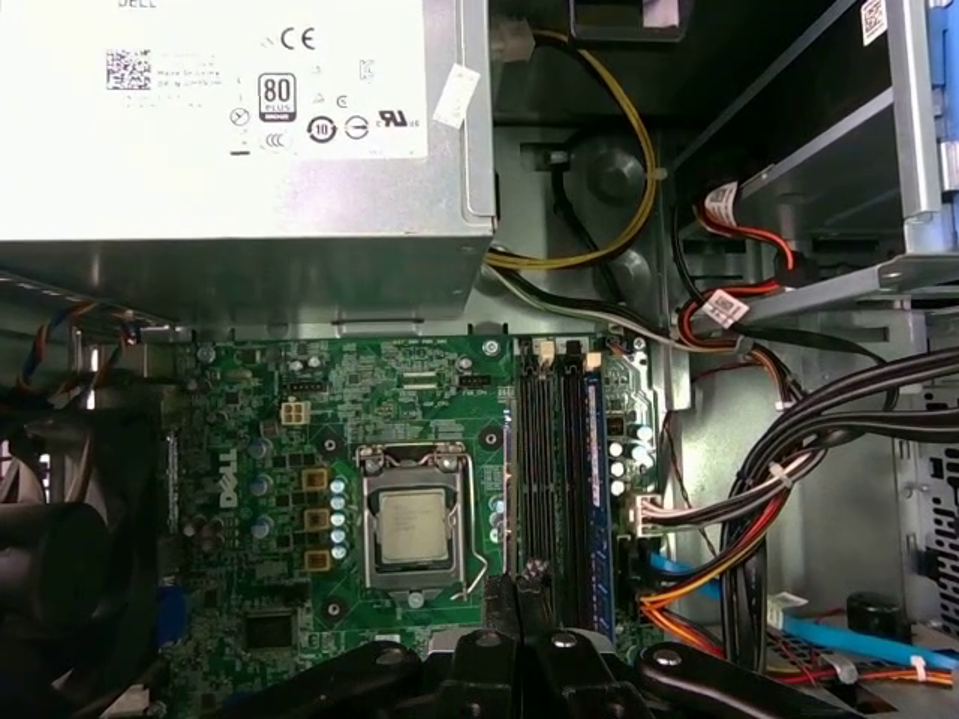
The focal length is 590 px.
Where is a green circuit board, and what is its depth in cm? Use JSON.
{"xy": [274, 420], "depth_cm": 27.0}
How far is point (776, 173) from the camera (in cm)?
21.5
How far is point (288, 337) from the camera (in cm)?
28.1
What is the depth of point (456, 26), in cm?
14.5
